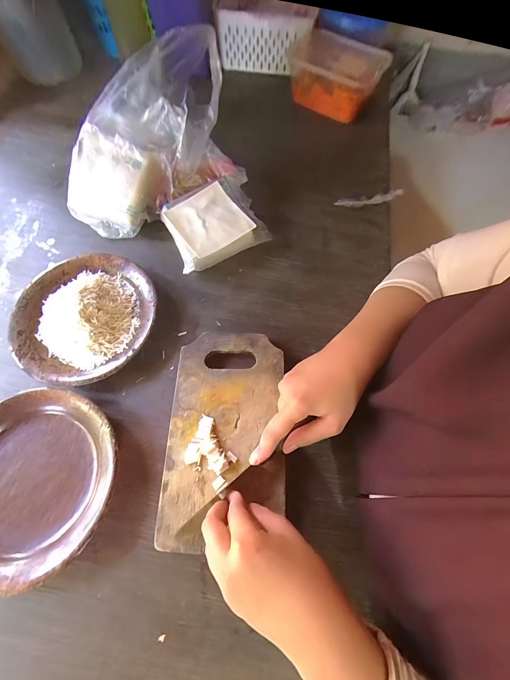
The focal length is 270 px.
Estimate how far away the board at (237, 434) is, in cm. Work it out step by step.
Opposite edges: (209, 332), (202, 554)
Real span ≈ 25.5 cm
Apparent span = √((209 - 202)² + (554 - 332)²) = 222 px
Distance = focal length × real span / apparent span = 270 × 25.5 / 222 = 31.0 cm
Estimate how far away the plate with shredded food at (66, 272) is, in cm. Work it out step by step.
Opposite edges: (10, 318), (154, 318)
Real span ≈ 19.3 cm
Apparent span = 154 - 10 = 144 px
Distance = focal length × real span / apparent span = 270 × 19.3 / 144 = 36.2 cm
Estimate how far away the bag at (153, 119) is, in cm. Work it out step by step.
Opposite edges: (212, 26), (81, 222)
Real span ≈ 35.0 cm
Apparent span = √((212 - 81)² + (222 - 26)²) = 236 px
Distance = focal length × real span / apparent span = 270 × 35.0 / 236 = 40.0 cm
